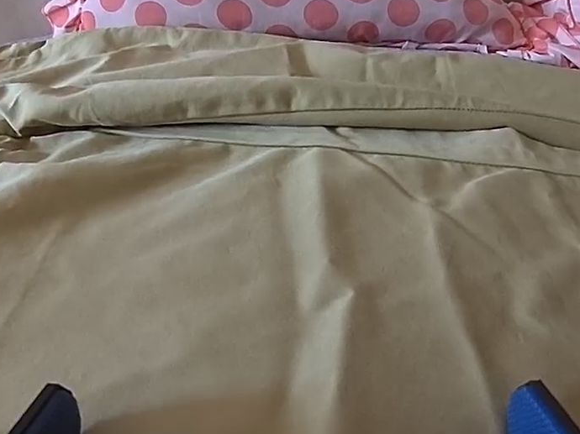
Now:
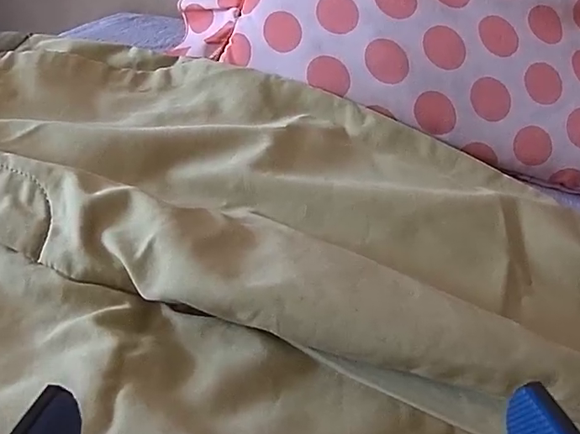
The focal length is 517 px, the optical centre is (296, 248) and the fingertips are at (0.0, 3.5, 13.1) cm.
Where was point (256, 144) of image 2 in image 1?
[98, 62]
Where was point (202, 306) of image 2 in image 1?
[49, 117]
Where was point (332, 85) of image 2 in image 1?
[154, 19]
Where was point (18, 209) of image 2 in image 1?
out of view
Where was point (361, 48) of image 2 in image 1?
out of view
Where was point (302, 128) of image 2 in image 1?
[133, 49]
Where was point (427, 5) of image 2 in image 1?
out of view
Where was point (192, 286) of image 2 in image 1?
[42, 105]
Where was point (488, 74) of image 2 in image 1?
out of view
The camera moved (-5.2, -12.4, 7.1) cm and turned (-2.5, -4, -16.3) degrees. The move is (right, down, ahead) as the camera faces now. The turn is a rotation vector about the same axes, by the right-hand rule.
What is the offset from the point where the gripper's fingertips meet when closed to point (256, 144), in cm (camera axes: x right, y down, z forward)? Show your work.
In image 1: (98, 62)
Lens distortion: too large to triangulate
Estimated depth ≈ 25.7 cm
Right of the camera = (x - centre x) * depth / focal length = (256 - 296) * 25.7 / 517 = -2.0 cm
Down from the camera = (y - centre y) * depth / focal length = (144 - 248) * 25.7 / 517 = -5.2 cm
From the fingertips = (right, down, depth) - fingertips = (-2.0, -5.2, 25.7) - (0.0, 3.5, 13.1) = (-2.0, -8.7, 12.6) cm
Between the fingers? no
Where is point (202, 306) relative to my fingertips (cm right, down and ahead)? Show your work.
In image 1: (49, 117)
Lens distortion: too large to triangulate
Estimated depth ≈ 16.4 cm
Right of the camera = (x - centre x) * depth / focal length = (202 - 296) * 16.4 / 517 = -3.0 cm
Down from the camera = (y - centre y) * depth / focal length = (306 - 248) * 16.4 / 517 = 1.8 cm
From the fingertips = (right, down, depth) - fingertips = (-3.0, 1.8, 16.4) - (0.0, 3.5, 13.1) = (-3.0, -1.7, 3.3) cm
Between the fingers? no
